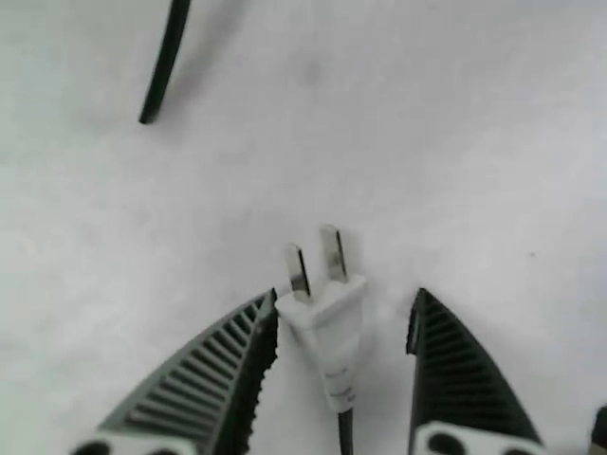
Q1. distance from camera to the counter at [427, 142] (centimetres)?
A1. 10.9 centimetres

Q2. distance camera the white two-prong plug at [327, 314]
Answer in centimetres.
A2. 11.5 centimetres

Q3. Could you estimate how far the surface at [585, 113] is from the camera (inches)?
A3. 4.0 inches

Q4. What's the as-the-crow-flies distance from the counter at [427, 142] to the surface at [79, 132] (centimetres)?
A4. 9.4 centimetres

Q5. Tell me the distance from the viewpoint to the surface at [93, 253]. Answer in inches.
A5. 5.2 inches

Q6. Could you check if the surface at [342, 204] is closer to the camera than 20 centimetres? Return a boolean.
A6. True

